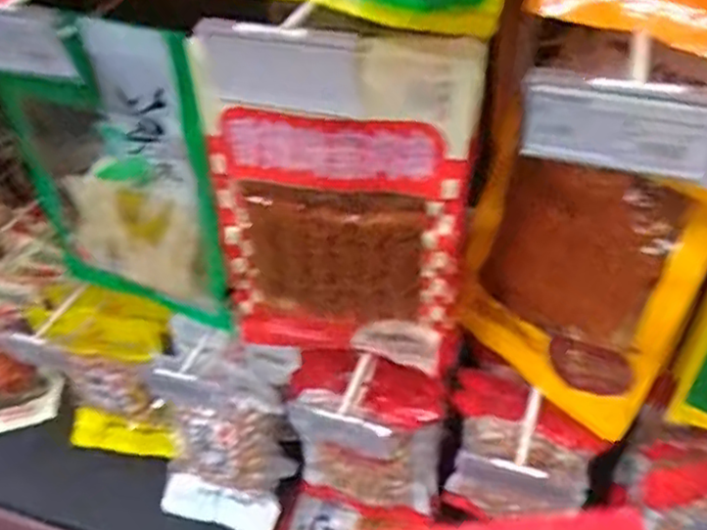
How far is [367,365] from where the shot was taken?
1.870 ft

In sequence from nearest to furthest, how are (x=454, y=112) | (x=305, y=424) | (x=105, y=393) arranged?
1. (x=454, y=112)
2. (x=305, y=424)
3. (x=105, y=393)

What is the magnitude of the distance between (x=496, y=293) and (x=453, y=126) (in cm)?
21.1

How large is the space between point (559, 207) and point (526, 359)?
0.136 m

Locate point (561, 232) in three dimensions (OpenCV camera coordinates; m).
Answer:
(0.145, -0.023, 0.491)

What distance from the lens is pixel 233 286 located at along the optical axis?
52.9 centimetres

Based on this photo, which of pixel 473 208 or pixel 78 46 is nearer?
pixel 78 46

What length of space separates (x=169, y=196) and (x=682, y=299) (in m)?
0.348

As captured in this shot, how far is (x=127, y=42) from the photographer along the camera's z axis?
40.4 centimetres

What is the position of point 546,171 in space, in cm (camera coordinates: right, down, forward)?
(13.1, -6.4, 47.9)

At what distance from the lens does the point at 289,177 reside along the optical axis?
445mm

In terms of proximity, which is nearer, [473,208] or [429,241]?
[429,241]

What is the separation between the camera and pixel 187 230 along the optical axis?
0.516 meters

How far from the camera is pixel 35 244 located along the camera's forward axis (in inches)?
31.99

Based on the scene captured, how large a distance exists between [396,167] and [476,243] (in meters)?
0.155

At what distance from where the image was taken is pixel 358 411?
59.5 centimetres

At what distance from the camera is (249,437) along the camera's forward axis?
25.96 inches

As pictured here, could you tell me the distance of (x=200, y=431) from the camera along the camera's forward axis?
2.193ft

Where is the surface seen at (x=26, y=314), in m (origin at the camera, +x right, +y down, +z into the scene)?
(-0.360, 0.054, 0.776)

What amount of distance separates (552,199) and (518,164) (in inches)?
1.45

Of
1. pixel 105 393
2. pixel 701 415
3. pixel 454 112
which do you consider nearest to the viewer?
pixel 454 112

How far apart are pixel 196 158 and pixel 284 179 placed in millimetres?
66

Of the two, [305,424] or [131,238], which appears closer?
[131,238]
